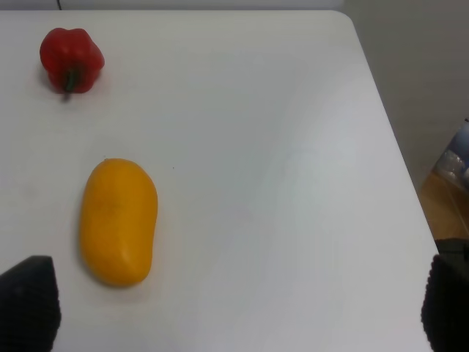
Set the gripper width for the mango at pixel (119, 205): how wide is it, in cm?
6.5 cm
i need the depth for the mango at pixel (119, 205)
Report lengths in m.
Estimated at 0.372 m.
